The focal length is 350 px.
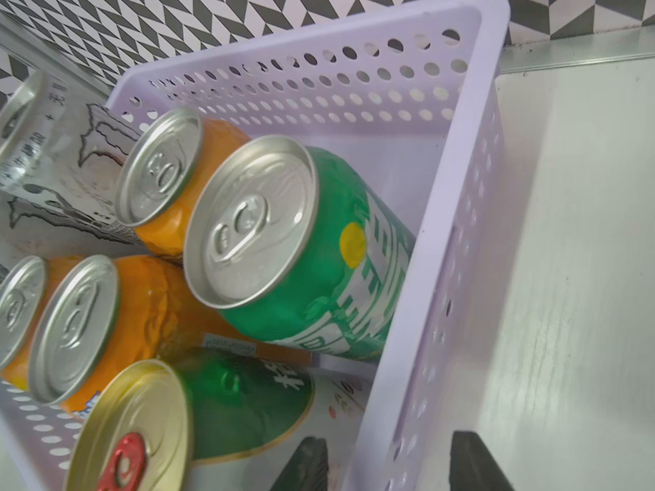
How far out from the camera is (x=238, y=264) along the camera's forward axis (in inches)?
4.42

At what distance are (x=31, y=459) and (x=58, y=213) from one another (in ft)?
0.401

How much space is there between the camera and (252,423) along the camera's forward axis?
10.5 cm

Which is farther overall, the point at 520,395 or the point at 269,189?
the point at 520,395

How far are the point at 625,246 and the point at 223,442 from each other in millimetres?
179

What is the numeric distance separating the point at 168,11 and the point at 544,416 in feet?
1.319

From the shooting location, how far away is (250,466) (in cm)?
9.7

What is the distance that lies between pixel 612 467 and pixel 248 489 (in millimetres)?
139

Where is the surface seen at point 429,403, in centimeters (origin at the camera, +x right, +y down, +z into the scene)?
(4.9, 7.0, 15.9)

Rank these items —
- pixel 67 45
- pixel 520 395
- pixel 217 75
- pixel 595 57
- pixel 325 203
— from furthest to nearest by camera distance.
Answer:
pixel 67 45, pixel 217 75, pixel 595 57, pixel 520 395, pixel 325 203

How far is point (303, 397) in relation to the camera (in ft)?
0.411

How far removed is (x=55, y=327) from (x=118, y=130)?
10.1 centimetres

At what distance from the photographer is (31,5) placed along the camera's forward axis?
42.8 cm

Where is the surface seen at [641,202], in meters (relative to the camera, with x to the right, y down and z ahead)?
(0.149, -0.020, 0.149)

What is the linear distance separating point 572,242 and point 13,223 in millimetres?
293

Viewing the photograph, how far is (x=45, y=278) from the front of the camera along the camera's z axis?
0.607 ft

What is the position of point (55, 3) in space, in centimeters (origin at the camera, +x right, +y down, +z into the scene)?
(-28.0, -23.5, 40.3)

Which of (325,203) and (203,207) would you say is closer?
(325,203)

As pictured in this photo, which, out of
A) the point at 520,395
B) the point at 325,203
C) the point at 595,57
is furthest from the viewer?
the point at 595,57

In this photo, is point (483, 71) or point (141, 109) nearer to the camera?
point (483, 71)

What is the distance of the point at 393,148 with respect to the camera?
240mm

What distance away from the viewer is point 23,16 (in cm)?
46.0

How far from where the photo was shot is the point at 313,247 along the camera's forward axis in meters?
0.103
